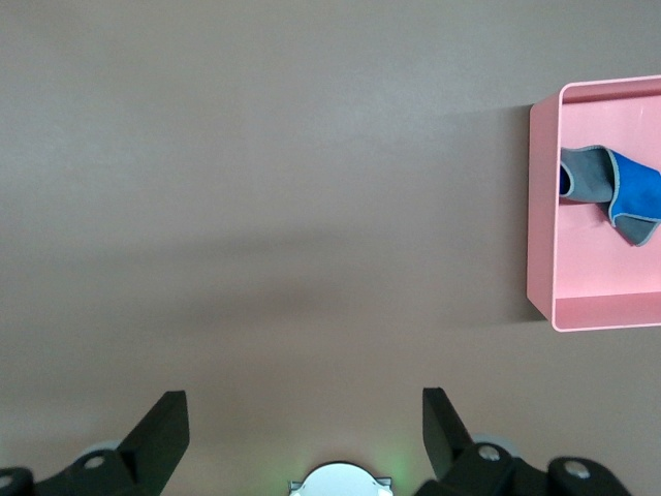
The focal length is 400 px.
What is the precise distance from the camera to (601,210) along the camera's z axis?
23.63 inches

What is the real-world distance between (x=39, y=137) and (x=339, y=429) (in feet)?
2.22

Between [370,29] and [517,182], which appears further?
[517,182]

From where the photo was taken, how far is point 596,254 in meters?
0.61

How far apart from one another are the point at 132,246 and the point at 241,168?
0.721ft

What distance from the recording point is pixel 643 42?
0.55 meters

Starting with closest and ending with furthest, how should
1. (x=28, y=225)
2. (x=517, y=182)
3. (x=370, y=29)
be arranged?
(x=370, y=29) < (x=517, y=182) < (x=28, y=225)

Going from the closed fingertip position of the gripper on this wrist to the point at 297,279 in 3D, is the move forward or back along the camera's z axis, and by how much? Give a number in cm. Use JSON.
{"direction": "forward", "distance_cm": 47.7}

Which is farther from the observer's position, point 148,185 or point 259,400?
point 259,400

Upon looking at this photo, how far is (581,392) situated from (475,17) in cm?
61.6

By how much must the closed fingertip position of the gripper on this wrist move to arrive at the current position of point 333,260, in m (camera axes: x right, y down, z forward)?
(0.011, -0.042, 0.469)

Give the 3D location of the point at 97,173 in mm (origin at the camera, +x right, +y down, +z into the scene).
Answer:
(-366, -119, 616)

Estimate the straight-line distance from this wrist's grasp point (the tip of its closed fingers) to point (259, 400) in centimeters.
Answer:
57.6

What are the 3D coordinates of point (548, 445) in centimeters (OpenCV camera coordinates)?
(37.6, 34.2, 69.0)

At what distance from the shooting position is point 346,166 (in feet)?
1.97

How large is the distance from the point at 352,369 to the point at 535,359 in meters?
0.30

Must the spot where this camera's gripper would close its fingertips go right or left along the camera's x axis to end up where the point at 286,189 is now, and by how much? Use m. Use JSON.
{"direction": "left", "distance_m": 0.060}

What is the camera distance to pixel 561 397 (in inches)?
26.37

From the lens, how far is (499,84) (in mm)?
569

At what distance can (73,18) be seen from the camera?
57.1 cm

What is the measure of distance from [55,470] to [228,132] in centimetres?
70.2

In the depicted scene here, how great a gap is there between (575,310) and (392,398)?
31.9 centimetres

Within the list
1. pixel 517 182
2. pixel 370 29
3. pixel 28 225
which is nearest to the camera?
pixel 370 29

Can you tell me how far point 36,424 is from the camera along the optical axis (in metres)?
0.72

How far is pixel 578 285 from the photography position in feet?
2.04

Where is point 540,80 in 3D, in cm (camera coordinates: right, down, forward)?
(29.7, -24.2, 56.6)

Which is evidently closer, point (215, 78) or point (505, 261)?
point (215, 78)
